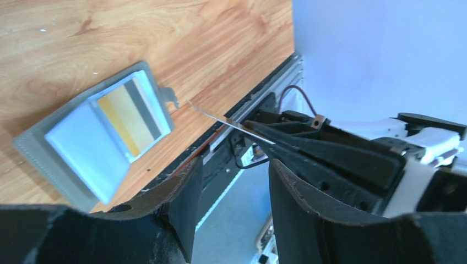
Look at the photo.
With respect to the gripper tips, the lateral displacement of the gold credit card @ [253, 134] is 1.4 cm to the right.
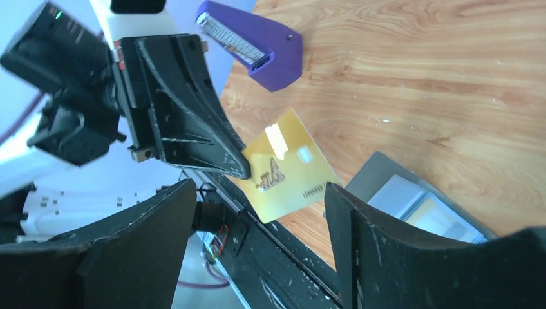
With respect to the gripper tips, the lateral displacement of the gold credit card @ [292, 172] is 2.0 cm to the right.
